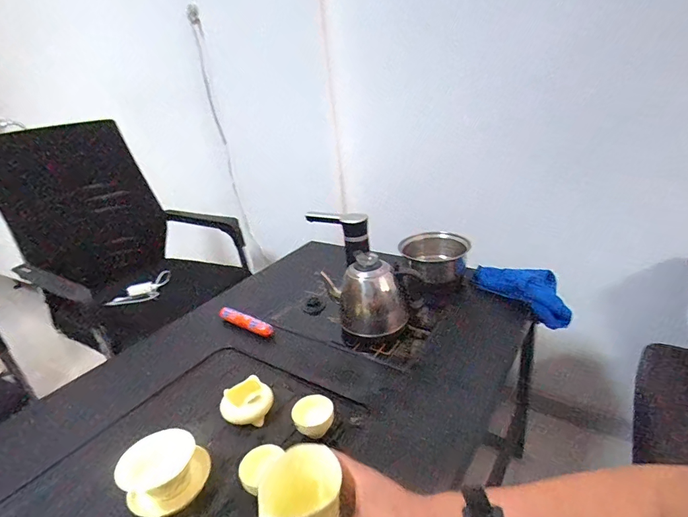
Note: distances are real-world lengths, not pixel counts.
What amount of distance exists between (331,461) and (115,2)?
198.7 cm

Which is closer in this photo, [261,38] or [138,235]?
[261,38]

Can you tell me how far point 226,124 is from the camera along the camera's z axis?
1.57 meters

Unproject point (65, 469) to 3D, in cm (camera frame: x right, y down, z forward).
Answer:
(-43.0, 32.5, 60.8)

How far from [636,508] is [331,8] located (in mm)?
1244

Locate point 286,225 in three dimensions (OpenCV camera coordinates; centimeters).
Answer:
(-23.3, -13.6, 161.0)

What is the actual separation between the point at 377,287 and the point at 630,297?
0.63 metres

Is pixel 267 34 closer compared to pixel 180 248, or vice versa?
pixel 267 34

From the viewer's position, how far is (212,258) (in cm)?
166.7

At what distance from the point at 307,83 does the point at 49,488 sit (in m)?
1.26

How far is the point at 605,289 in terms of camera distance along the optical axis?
0.94 m

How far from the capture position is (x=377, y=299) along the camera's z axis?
2.602ft

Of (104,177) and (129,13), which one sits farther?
(129,13)

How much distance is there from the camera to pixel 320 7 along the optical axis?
1143 mm

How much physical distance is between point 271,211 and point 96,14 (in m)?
1.18

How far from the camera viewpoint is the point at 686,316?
36.20 inches

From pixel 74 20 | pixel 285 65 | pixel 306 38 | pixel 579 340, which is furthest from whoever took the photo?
pixel 74 20

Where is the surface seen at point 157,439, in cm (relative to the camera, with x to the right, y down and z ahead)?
(-25.2, 24.4, 53.2)

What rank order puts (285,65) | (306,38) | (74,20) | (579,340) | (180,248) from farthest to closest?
(74,20) > (180,248) > (285,65) > (306,38) > (579,340)

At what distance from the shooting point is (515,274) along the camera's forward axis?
0.86 meters

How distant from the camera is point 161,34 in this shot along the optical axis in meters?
1.69

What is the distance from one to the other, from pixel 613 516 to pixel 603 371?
0.84m

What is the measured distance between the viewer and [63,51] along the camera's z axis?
200.2cm
